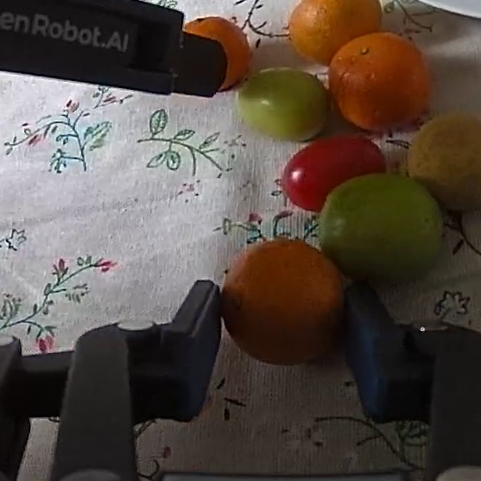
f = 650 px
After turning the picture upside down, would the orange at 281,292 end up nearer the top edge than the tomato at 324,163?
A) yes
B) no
A
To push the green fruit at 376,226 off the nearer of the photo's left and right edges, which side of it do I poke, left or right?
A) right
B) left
B
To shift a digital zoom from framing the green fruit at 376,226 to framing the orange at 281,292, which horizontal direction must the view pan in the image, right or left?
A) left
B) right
A
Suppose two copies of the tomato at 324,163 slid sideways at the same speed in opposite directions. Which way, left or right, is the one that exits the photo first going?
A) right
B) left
A
